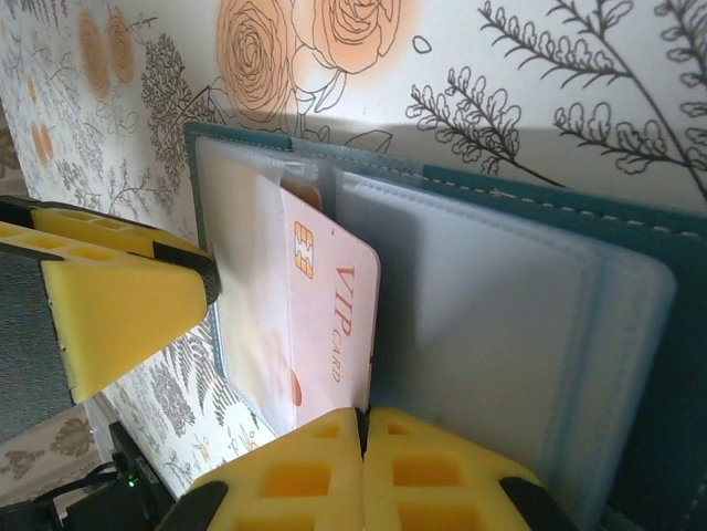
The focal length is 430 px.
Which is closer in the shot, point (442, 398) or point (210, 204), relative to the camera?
point (442, 398)

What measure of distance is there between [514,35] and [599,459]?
67 millimetres

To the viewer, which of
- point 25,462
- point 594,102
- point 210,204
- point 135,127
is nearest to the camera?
point 594,102

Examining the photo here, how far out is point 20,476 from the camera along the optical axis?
0.607 meters

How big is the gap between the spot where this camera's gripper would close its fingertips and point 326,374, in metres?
0.016

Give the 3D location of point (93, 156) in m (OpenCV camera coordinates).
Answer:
(-0.161, -0.066, 0.261)

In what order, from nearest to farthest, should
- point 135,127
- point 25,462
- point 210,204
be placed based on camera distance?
point 210,204, point 135,127, point 25,462

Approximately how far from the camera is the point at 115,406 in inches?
17.79

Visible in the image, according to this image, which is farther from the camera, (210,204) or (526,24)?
(210,204)

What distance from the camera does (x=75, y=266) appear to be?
10.0 centimetres

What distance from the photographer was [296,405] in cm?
12.2

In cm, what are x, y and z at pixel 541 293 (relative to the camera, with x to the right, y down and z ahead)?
(2.8, 0.4, 6.5)

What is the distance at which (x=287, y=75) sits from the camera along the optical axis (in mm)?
111

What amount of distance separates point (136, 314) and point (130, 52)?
0.129m

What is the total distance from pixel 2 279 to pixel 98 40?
0.161 metres

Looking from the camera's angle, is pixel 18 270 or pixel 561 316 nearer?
pixel 561 316

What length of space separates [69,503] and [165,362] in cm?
22.6

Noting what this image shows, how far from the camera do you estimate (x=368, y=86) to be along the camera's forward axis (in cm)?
9.3

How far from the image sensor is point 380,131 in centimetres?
9.4

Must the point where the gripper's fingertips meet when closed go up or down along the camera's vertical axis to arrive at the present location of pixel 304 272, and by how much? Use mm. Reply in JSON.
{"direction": "up", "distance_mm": 34}

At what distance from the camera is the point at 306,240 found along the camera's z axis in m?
0.098

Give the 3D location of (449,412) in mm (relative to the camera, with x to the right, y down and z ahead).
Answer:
(18, 28, 83)

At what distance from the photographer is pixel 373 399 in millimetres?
99

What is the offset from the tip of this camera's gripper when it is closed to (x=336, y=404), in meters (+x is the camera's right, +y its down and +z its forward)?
(-0.006, -0.003, 0.008)

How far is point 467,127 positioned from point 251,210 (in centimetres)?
6.4

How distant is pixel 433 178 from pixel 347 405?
0.053m

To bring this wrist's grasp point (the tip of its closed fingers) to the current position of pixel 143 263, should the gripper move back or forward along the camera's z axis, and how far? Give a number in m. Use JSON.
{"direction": "forward", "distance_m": 0.023}
